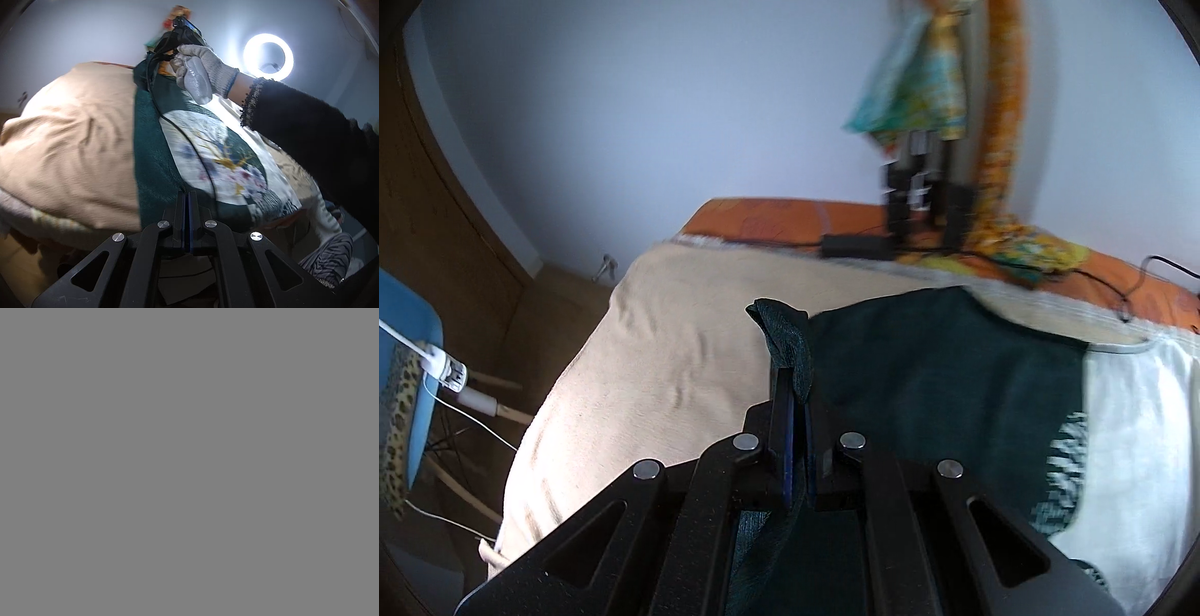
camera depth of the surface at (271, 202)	10.3 in.
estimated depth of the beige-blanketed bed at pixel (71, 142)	6.1 in.
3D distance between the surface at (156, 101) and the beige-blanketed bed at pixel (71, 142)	8.7 in.
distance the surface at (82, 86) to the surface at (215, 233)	15.5 in.
